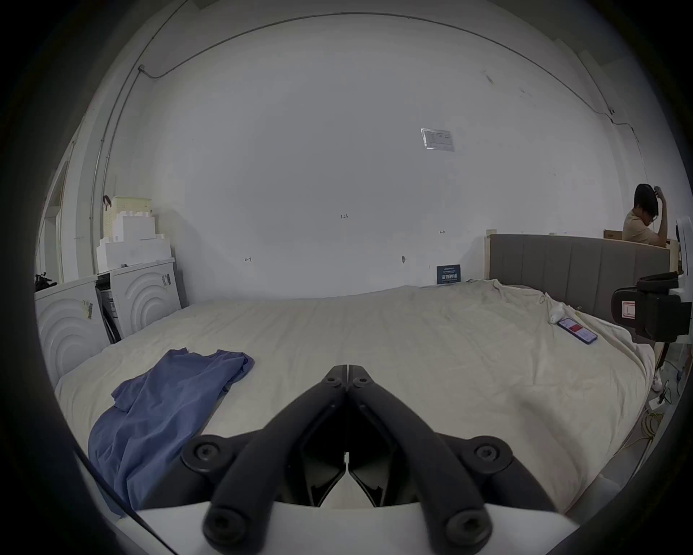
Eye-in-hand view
Less than 200 cm from the camera: is that where point (x=208, y=241) is? Return a boolean.
true
Give an estimate of the distance between point (x=423, y=115) and point (x=208, y=241). In centimeters, please.
170.9 cm
Distance of point (x=454, y=411) from the lens (centimeters)?
29.4 cm
how far is point (x=454, y=411) from point (x=385, y=179) in real life
In centimeters, please.
118.8 cm
How far does the camera sit from point (x=310, y=154) (centimeters)?
110.1 cm
Work out how far point (x=436, y=211) is from the camera's viewpoint. In centimeters, please.
116.0 cm
how far away is point (x=413, y=273) from point (x=436, y=211)
In centimeters, please.
41.7 cm
Camera-to-point (x=423, y=115) range (centimeters)?
103.2 cm
